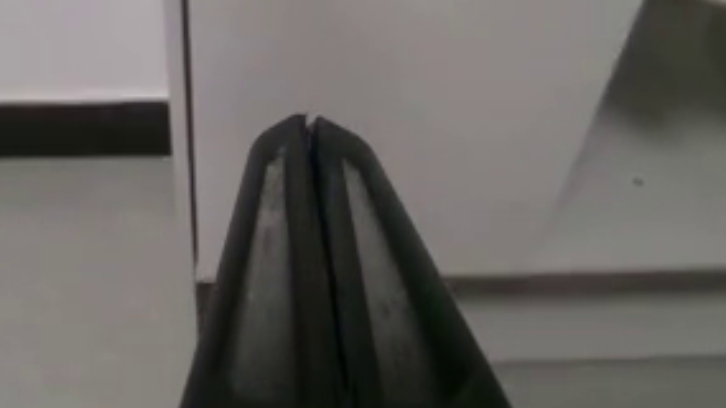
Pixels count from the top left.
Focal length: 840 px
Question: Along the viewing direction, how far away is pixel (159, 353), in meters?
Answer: 0.812 m.

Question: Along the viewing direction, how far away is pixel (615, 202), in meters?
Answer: 0.799 m.

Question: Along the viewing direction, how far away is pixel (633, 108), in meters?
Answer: 0.880 m.

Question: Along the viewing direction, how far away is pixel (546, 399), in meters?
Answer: 0.850 m.

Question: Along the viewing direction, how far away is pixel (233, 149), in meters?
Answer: 0.558 m.

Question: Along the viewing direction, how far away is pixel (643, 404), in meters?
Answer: 0.864 m.

